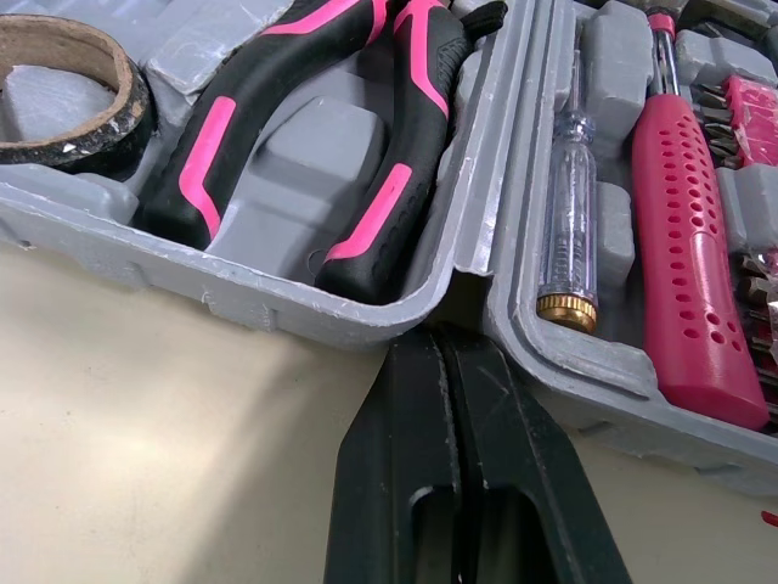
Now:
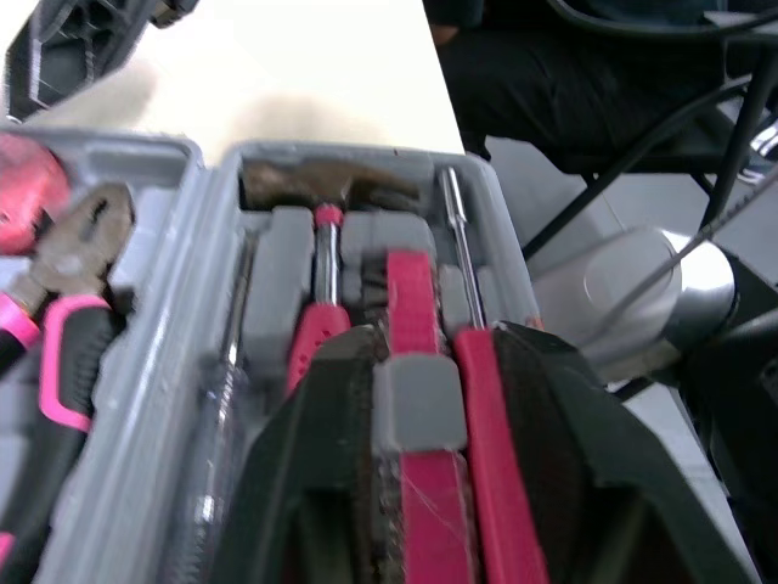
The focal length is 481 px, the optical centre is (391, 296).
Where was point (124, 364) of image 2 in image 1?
[492, 67]
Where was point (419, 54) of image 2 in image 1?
out of view
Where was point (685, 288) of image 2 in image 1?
out of view
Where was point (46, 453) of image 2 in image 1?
[425, 115]
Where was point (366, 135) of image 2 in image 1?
out of view
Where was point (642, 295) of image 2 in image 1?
out of view
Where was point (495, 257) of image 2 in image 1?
out of view
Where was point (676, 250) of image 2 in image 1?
out of view
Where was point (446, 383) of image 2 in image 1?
out of view
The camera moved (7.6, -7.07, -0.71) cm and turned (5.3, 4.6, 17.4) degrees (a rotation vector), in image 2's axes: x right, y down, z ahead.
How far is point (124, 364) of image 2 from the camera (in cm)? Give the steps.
Match in image 1: (492, 67)
Lens distortion: small
Corrected for the turn = (492, 67) rotated by (-5.3, -4.6, -17.4) degrees = (387, 108)
Shift in x = 387 - 124 = 263 px
Pixels from centre = 387 - 391 = -4 px
Depth = (focal length * move right - pixels from centre * move ahead) / shift = (481 * 7.6 - (-4) * (-0.71)) / 263 = (3655.6 - 2.84) / 263 = 3652.76 / 263 = 13.9 cm
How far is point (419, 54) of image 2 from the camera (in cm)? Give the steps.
Match in image 1: out of view, so can't triangulate
Estimated depth ~ 30.8 cm
